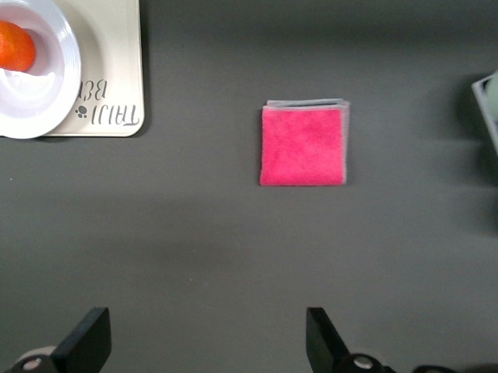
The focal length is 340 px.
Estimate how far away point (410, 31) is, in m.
0.441
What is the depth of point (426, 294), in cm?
51.5
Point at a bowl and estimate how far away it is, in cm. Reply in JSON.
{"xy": [18, 104], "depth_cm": 54.0}
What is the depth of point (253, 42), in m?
0.472
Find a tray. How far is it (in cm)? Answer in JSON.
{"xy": [105, 21], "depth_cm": 49.4}
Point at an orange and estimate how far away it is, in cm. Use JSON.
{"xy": [5, 45], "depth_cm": 46.4}
